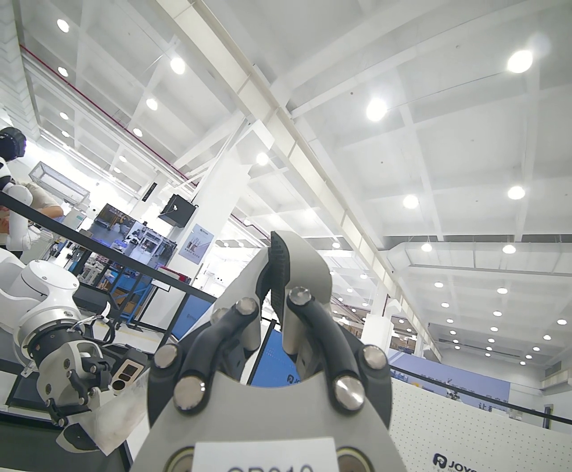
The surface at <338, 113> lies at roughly 2.94 m from the camera.
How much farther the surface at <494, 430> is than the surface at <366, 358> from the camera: 1.23 m.
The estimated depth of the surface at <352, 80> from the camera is 2.43 m.
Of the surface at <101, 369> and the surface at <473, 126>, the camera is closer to the surface at <101, 369>.
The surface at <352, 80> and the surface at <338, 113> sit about 0.53 m from each other.
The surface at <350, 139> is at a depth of 3.19 m.
